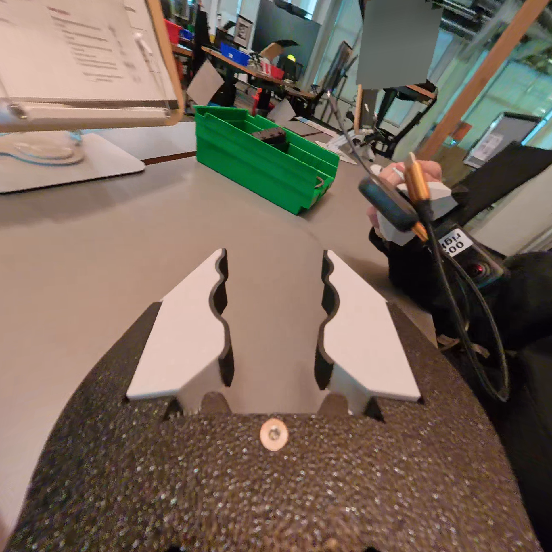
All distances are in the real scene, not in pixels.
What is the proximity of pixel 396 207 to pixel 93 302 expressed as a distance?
26.4cm

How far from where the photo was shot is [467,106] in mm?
2907

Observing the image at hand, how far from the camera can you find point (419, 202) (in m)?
0.128

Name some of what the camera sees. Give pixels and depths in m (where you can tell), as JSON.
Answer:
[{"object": "grey table", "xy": [149, 239], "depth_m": 0.303}, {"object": "black block", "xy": [268, 137]}, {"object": "black cable", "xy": [477, 328]}, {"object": "copper-coloured USB plug", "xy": [415, 179], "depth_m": 0.124}, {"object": "black hub", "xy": [385, 206], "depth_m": 0.128}, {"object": "paper stand", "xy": [74, 59], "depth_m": 0.254}]

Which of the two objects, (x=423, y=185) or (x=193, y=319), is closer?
(x=193, y=319)

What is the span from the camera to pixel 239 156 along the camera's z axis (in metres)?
0.471

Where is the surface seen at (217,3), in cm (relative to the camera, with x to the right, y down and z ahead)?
(-118.2, -550.7, 467.7)

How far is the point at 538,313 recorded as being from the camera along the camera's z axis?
32.9cm

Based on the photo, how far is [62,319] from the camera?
0.200 metres

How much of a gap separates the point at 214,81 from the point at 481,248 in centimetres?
367.2

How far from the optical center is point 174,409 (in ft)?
0.198

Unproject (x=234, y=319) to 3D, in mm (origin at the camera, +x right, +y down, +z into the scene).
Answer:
(-46, 49, 258)

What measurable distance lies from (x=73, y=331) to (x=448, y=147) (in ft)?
19.680

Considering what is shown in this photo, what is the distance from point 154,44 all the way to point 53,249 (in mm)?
338

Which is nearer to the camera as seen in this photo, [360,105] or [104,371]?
[104,371]

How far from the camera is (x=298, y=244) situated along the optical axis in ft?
1.372

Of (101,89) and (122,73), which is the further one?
(122,73)

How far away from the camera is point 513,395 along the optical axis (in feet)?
0.923
